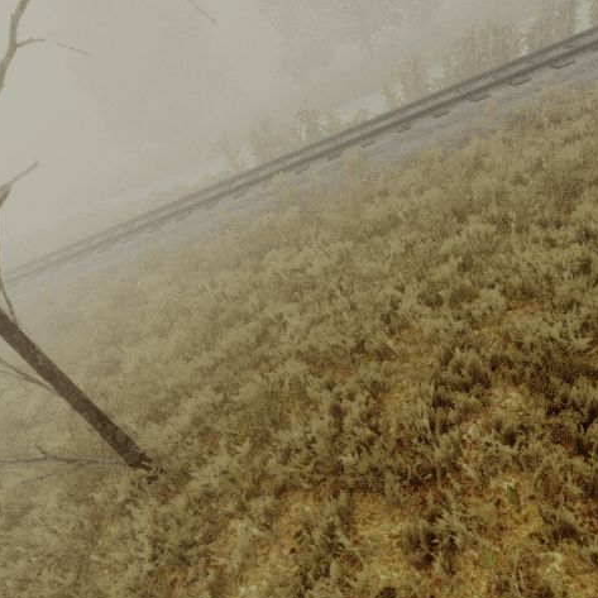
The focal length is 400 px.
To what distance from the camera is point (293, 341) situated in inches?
222

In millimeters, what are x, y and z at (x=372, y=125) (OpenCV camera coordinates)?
(2284, -5225, 12445)

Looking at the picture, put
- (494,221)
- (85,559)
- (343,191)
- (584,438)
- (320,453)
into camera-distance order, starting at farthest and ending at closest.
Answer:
(343,191) > (494,221) > (85,559) > (320,453) > (584,438)

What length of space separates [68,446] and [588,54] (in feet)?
42.7

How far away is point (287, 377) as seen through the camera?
4.79 meters

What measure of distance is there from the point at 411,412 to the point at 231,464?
75.0 inches

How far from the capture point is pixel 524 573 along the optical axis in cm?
245

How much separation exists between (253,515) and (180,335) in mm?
3501

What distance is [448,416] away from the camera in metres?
3.58

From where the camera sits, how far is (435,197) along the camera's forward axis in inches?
285

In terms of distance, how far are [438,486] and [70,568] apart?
3.72 meters

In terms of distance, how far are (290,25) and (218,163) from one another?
10.3 meters

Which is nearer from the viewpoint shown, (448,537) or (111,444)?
(448,537)

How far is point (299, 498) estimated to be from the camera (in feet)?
12.6

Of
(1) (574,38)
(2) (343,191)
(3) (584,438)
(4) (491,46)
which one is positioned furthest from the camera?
(4) (491,46)

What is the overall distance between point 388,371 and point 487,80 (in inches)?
425

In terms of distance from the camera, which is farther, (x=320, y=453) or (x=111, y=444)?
(x=111, y=444)

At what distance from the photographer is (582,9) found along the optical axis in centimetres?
1903

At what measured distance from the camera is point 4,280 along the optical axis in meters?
16.9

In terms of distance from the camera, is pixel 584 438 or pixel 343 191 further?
pixel 343 191

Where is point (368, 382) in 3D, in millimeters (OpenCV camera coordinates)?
(749, 891, 4188)

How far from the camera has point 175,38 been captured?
3098 centimetres

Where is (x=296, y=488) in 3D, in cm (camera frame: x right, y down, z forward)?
(-1, 189, 394)
